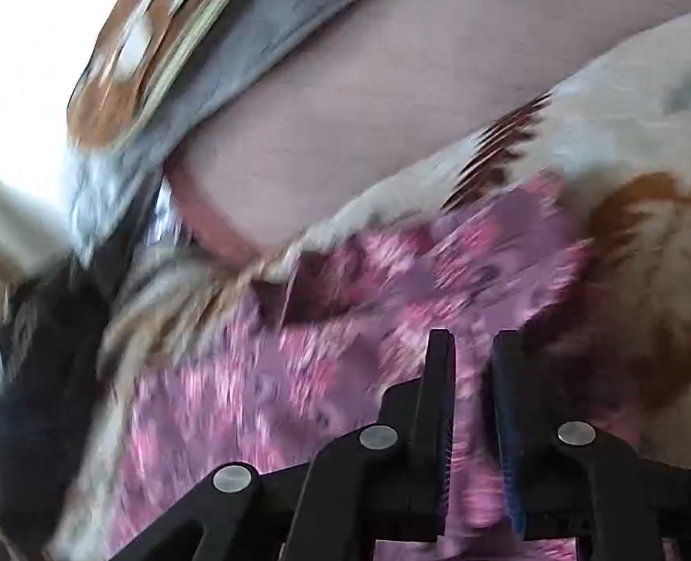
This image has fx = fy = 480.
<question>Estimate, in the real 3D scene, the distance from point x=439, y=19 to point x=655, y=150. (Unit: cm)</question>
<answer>20.9 cm</answer>
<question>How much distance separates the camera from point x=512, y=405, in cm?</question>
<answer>8.8 cm</answer>
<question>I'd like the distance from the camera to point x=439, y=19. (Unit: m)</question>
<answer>0.316 m</answer>
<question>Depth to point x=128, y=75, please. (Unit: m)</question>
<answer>0.332 m</answer>
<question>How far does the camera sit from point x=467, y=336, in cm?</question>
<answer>18.2 cm</answer>
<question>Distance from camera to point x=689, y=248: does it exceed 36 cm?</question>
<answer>no</answer>
